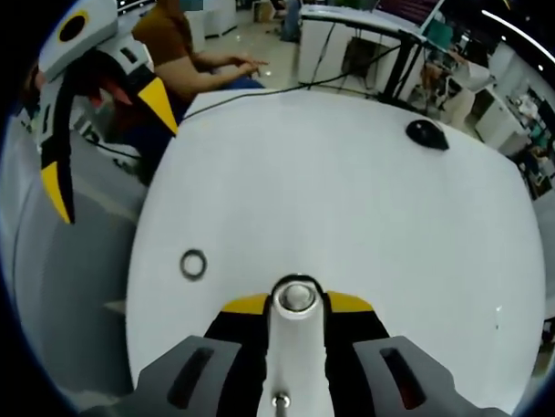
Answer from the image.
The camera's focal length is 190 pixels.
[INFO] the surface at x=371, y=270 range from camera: 0.187 meters
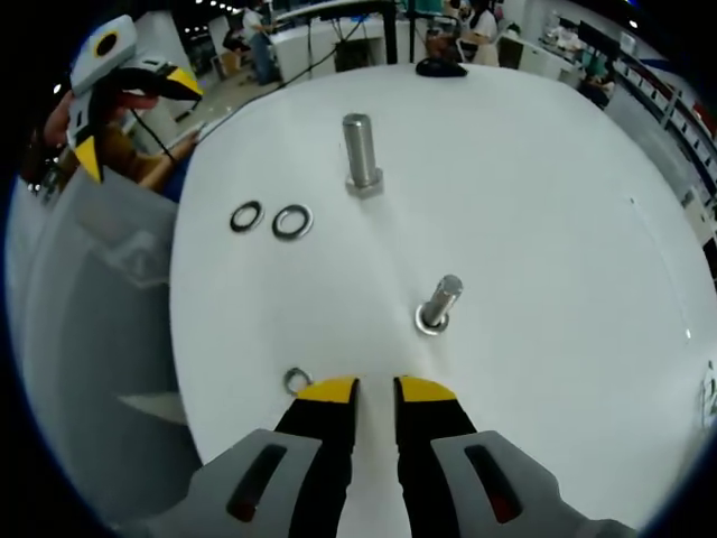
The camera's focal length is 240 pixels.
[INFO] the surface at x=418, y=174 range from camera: 0.194 meters
